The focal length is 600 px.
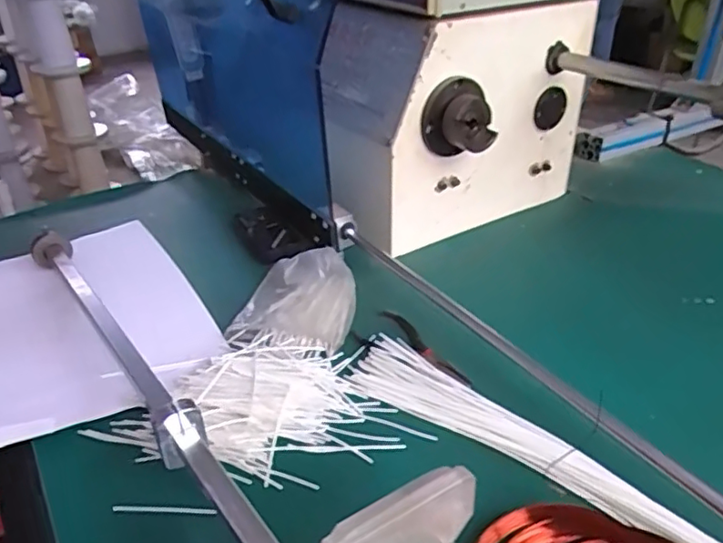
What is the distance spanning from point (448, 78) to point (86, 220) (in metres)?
0.556

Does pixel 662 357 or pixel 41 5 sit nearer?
pixel 662 357

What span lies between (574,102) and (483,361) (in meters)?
0.431

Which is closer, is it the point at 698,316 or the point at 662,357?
the point at 662,357

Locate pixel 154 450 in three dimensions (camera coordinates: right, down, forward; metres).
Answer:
(-0.165, 0.143, 0.481)

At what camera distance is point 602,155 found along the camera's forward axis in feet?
3.323

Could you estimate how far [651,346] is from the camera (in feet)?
1.929

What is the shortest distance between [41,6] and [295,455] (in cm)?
255.2

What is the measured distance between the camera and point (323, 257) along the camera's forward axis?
674 millimetres

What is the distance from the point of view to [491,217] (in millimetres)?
815

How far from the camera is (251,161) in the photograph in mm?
888

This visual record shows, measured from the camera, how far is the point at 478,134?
0.681 meters

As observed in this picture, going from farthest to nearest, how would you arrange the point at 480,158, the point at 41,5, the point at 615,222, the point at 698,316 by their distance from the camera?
the point at 41,5, the point at 615,222, the point at 480,158, the point at 698,316

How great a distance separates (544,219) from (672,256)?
165mm

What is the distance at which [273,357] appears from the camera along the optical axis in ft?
1.806

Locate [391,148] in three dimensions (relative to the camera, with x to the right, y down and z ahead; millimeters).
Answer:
(33, -136, 669)

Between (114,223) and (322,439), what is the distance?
19.85 inches

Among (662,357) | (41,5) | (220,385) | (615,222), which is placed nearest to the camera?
(220,385)

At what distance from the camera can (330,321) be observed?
0.609 meters

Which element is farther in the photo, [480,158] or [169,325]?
[169,325]

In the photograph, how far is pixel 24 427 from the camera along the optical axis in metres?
0.502

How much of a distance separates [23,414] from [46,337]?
0.434ft

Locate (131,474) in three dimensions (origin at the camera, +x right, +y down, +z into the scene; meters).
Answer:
(-0.179, 0.158, 0.471)
